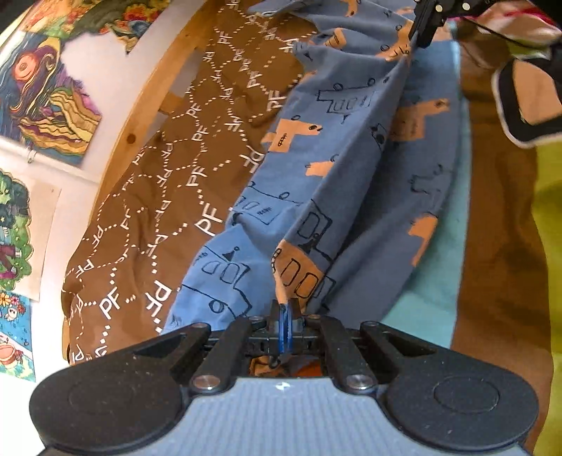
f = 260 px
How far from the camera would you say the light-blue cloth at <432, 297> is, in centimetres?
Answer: 14.6 centimetres
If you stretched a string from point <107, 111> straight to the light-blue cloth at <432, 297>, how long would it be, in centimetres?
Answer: 65.8 centimetres
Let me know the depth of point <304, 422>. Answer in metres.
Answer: 0.048 metres
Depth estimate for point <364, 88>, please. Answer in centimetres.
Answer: 22.1 centimetres
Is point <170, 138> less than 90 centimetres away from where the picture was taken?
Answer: yes
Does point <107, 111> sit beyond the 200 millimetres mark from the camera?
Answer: yes
